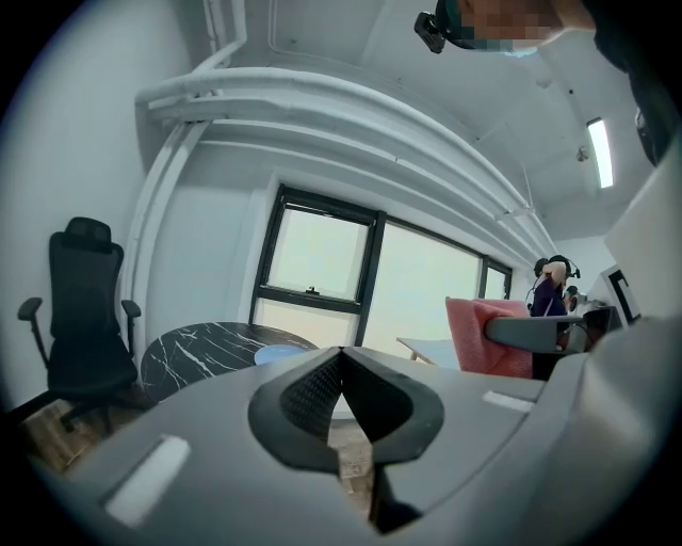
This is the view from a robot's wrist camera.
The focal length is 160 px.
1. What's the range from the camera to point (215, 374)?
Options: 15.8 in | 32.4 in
15.8 in
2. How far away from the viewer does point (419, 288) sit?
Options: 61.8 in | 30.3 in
61.8 in
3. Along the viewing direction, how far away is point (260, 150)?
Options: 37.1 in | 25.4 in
37.1 in
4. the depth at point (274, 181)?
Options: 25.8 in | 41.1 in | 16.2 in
41.1 in
